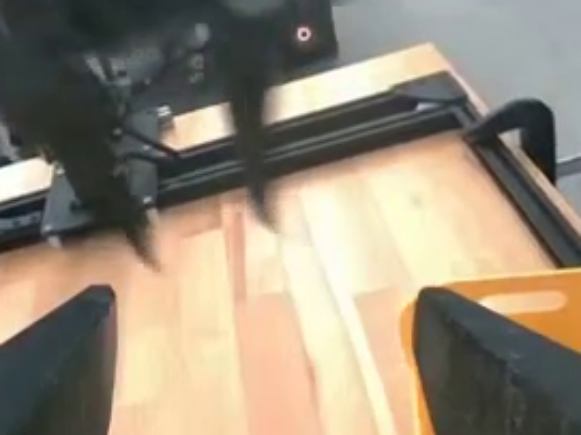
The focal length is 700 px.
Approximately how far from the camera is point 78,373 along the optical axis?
0.083 metres

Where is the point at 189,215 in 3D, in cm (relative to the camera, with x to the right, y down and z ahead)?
(-10.5, -0.2, 70.5)

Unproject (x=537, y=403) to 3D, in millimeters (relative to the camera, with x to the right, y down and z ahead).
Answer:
(26, 20, 78)

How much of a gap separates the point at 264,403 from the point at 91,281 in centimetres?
24.0

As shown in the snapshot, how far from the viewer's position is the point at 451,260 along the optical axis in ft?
1.878

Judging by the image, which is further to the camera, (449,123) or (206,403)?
(449,123)

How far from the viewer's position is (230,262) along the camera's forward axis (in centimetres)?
63.0

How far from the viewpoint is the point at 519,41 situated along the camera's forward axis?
2861 millimetres

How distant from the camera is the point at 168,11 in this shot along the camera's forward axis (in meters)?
0.245

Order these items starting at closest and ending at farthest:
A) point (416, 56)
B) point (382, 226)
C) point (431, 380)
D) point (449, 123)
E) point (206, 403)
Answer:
point (431, 380)
point (206, 403)
point (382, 226)
point (449, 123)
point (416, 56)

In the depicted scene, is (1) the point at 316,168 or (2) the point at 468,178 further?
(1) the point at 316,168

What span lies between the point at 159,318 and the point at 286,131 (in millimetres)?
266

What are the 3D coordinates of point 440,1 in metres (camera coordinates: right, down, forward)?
(0.678, -1.003, 3.349)

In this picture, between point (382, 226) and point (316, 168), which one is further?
point (316, 168)

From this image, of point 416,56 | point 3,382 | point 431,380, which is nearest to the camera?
point 3,382

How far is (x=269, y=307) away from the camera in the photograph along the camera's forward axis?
574mm

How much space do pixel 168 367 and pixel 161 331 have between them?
44mm

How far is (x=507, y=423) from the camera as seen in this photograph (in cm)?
8.4

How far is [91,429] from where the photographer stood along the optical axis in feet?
0.297

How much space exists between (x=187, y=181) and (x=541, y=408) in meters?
0.662

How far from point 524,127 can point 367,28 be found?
2754 millimetres

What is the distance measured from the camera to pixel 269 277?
603 millimetres
